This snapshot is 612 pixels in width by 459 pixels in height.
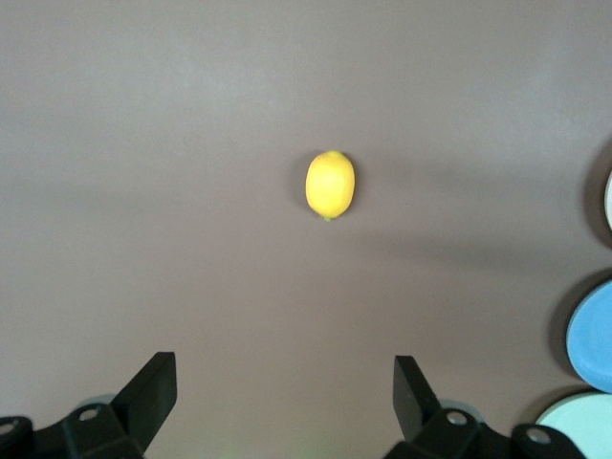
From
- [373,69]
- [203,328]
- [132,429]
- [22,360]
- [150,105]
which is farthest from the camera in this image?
[22,360]

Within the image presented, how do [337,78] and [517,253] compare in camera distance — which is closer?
[337,78]

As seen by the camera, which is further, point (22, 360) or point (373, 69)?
point (22, 360)

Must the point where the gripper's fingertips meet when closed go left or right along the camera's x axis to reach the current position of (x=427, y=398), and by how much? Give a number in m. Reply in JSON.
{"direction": "right", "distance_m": 0.048}

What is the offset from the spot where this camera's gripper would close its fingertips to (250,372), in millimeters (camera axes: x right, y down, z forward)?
(-87, 166, 444)

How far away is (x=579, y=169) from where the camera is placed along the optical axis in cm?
48.6

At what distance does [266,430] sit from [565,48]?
713mm

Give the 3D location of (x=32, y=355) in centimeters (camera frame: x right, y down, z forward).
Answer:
(-47.4, 20.8, 62.8)

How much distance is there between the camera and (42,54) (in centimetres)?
49.3

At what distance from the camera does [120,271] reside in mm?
574

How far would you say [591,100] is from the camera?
463 mm

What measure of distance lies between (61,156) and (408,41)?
50.3 centimetres

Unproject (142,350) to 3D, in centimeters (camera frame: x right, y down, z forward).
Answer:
(-27.5, 19.4, 61.1)

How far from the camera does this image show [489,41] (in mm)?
453

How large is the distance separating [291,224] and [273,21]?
0.867ft

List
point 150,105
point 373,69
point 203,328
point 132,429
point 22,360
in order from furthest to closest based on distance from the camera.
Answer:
point 22,360 > point 203,328 > point 150,105 > point 373,69 > point 132,429

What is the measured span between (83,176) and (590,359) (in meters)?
0.796

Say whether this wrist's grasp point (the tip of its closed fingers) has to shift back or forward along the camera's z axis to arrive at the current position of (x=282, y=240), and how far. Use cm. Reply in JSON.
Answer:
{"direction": "forward", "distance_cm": 37.8}

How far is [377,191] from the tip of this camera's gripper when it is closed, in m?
0.384

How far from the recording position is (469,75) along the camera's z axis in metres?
0.465

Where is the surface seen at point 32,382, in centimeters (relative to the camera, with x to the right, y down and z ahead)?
(-48.5, 26.2, 64.4)

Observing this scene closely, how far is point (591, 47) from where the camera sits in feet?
1.468

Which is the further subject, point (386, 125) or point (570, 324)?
point (570, 324)

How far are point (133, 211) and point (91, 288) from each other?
0.153 meters

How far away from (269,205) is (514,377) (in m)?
0.467

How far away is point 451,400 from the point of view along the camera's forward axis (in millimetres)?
596

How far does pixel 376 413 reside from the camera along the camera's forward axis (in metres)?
0.613
